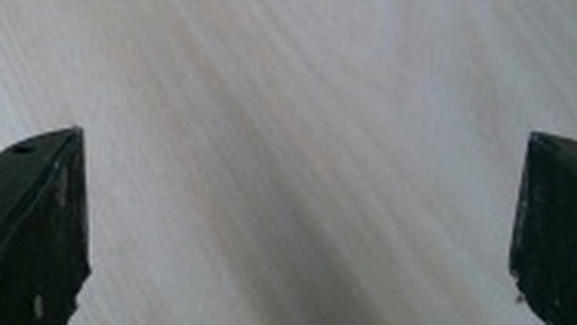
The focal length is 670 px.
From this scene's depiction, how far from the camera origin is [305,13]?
0.16 m

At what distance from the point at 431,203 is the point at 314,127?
0.03m

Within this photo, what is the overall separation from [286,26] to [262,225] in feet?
0.16

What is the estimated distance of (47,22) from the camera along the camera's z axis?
0.16 metres

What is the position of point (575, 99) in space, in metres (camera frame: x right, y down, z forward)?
(0.065, -0.015, 0.158)

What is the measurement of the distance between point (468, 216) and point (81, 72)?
9.7 cm

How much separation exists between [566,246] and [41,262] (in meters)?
0.06

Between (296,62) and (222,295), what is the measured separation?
0.06 m

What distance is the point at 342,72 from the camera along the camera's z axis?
6.24 inches

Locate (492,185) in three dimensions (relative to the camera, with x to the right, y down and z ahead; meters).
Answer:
(0.046, 0.005, 0.155)

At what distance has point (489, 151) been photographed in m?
0.16

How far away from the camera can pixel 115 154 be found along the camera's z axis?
0.16 metres

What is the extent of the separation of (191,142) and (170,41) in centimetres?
2.6

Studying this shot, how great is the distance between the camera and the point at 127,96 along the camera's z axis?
158 millimetres

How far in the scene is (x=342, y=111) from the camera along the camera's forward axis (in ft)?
0.52

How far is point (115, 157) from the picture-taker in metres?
0.16

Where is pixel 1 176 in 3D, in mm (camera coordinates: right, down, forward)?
(-35, 2, 78)

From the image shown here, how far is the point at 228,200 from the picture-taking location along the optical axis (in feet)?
0.51
